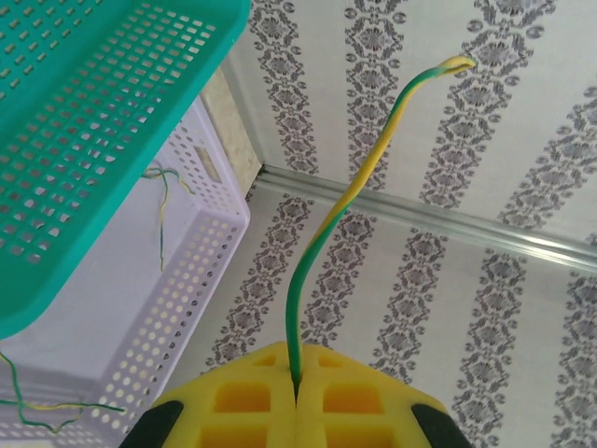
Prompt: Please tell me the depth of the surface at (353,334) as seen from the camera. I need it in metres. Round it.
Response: 0.63 m

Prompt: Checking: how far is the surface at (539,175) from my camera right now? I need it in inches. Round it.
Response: 20 in

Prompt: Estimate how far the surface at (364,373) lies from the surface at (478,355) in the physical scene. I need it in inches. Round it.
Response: 24 in

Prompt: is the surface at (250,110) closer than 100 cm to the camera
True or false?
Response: true

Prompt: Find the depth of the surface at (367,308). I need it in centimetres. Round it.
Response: 65 cm

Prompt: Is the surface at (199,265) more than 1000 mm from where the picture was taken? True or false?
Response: false

